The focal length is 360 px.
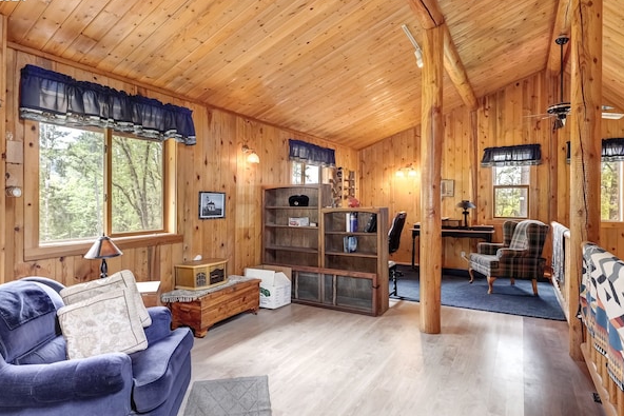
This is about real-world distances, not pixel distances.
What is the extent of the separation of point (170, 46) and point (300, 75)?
63.7 inches

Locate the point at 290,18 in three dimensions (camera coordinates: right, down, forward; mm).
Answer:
(-198, -1746, 3300)

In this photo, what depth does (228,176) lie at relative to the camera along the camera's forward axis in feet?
15.1

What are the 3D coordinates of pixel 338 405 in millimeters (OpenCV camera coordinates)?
(173, 1271, 2270)

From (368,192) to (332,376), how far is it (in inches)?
221

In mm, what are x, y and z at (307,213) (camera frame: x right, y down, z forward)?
(-64, 75, 4985)

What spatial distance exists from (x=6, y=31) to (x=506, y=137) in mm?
6991

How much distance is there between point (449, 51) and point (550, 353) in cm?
350

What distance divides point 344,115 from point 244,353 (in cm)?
413

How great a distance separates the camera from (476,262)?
5.55 meters

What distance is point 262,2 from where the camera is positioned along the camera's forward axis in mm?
2996

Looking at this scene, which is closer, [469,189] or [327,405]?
[327,405]

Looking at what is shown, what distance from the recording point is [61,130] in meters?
3.08

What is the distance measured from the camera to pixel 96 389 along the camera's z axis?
1.62m

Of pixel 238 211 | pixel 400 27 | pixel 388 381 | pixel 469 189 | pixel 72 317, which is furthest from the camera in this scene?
pixel 469 189

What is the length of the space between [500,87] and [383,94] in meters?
2.65

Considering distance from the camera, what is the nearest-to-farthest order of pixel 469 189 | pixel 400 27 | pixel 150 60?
pixel 150 60
pixel 400 27
pixel 469 189

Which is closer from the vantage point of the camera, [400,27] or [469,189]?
[400,27]

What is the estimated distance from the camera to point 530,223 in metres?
5.09

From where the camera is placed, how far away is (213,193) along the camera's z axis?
14.3ft

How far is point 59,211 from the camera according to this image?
10.0 ft

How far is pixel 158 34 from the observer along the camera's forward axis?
302 centimetres

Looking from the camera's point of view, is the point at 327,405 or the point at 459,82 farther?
the point at 459,82
